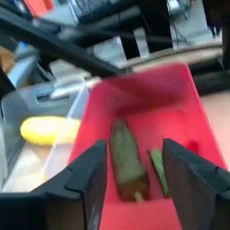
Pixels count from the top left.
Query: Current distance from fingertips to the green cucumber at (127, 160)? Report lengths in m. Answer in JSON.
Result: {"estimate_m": 0.109}
